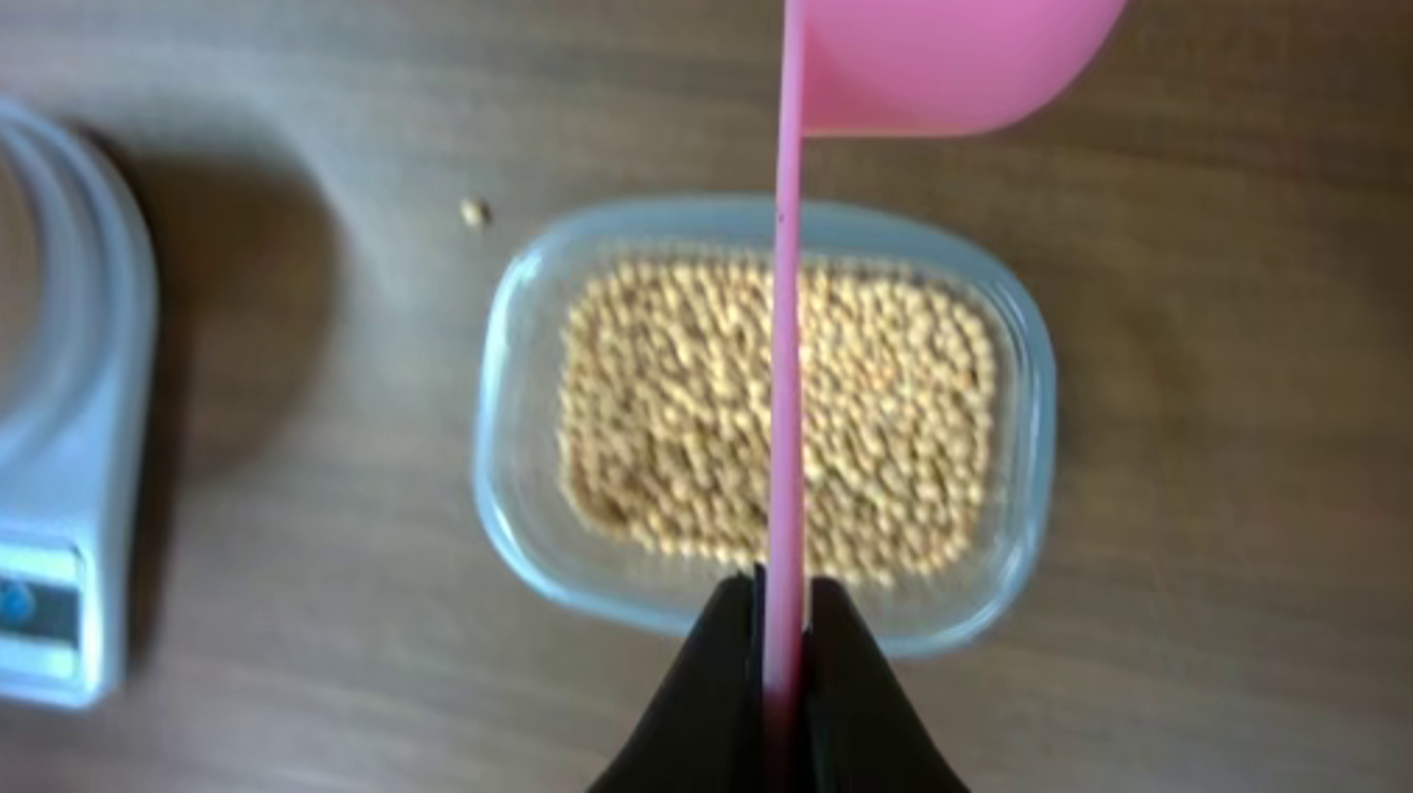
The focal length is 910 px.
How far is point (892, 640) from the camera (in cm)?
24.2
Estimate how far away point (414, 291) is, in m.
0.339
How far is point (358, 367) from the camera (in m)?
0.339
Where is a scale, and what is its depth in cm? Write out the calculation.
Position in the image: (20, 495)
Opposite edges: (0, 695), (52, 123)
Size in the image = √((52 - 0)² + (695 - 123)²) = 574 px
Actual size ≈ 21.4 cm
Depth = focal length · actual size / size in the image = 910 · 21.4 / 574 = 33.9 cm
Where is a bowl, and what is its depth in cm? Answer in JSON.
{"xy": [590, 571], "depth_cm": 25.9}
